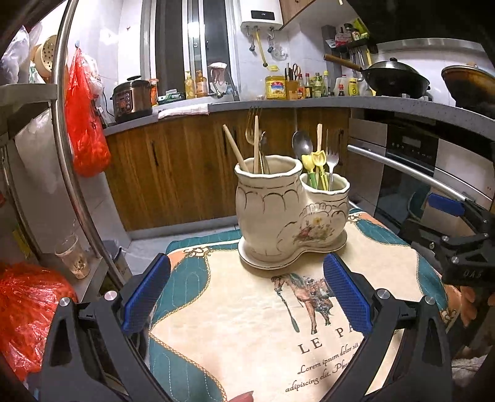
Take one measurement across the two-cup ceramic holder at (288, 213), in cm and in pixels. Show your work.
Real span: about 14.8 cm
Edges: (292, 157), (292, 263)
Apparent span = 263 - 157 = 106 px
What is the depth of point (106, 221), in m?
0.903
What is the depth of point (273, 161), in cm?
26.5
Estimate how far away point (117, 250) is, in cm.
66.9
